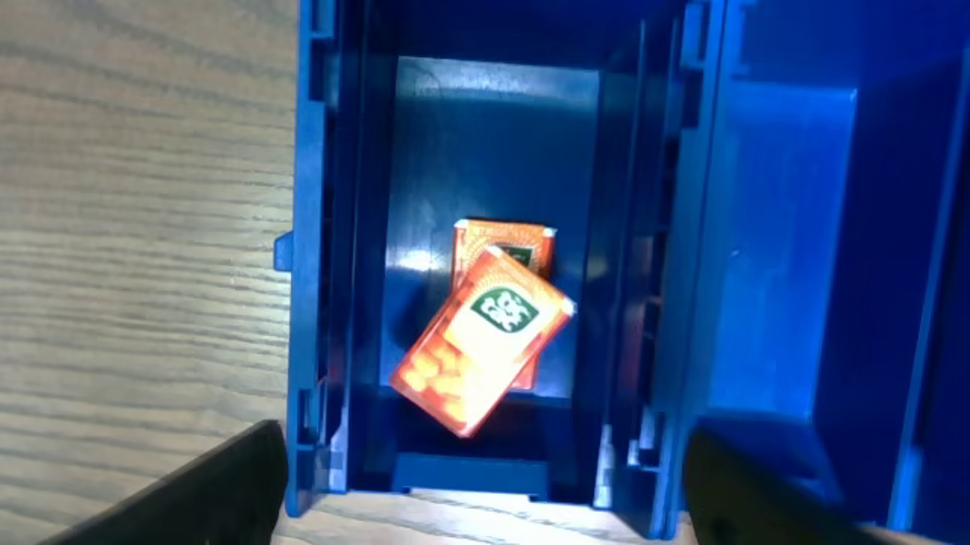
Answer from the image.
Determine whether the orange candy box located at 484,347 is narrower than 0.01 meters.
No.
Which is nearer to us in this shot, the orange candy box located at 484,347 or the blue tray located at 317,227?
The blue tray.
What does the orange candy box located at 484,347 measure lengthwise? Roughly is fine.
Looks like 0.06 meters.
